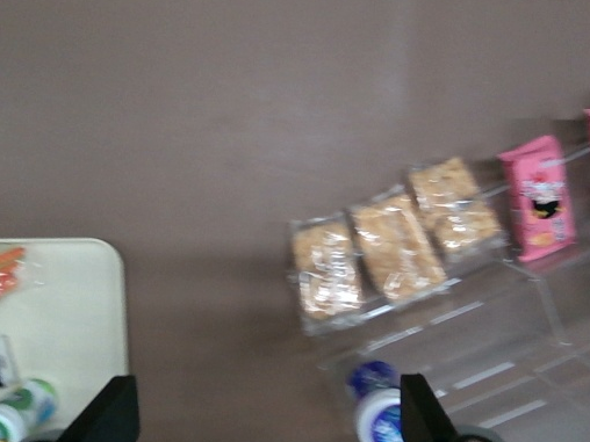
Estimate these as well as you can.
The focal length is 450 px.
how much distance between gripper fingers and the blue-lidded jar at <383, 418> Around 239 millimeters
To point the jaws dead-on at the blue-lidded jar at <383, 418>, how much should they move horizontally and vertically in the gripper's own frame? Right by 75 millimeters, down by 126 millimeters
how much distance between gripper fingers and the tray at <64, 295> Around 444 millimeters
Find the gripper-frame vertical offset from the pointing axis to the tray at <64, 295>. Down by 72 millimeters
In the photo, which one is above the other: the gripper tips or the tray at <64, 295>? The tray at <64, 295>
